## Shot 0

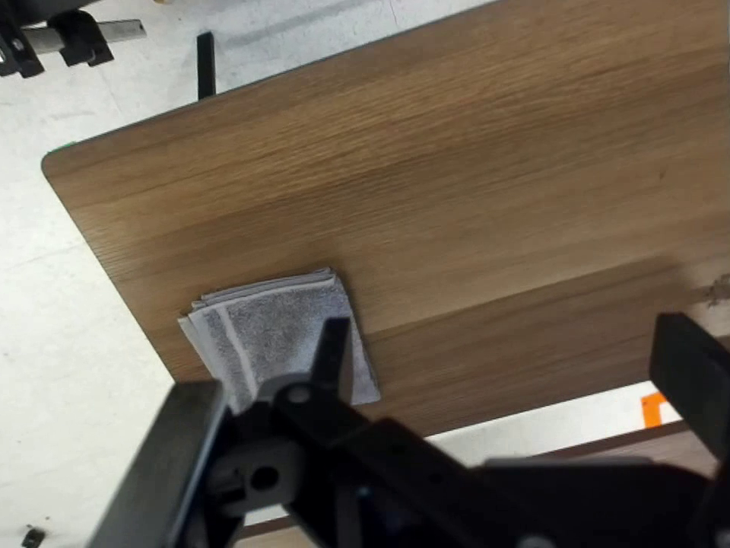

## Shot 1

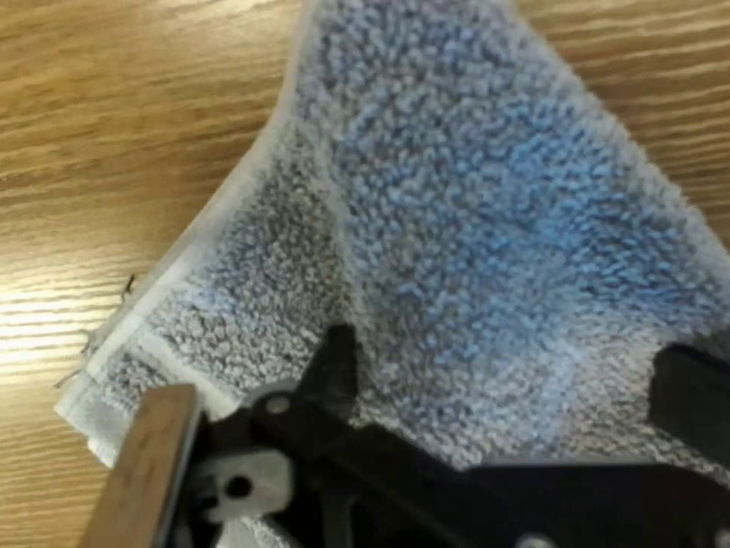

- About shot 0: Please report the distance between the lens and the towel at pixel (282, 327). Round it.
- It's roughly 59 cm from the lens.
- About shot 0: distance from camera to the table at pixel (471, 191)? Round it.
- Estimated at 53 cm.
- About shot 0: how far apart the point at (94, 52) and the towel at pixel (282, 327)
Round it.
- Roughly 30 cm in a straight line.
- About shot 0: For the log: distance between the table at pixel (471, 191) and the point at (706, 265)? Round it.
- Estimated: 26 cm.
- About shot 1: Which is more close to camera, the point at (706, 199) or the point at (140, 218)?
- The point at (706, 199) is closer.
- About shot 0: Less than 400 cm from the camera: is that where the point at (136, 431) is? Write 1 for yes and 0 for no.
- 1
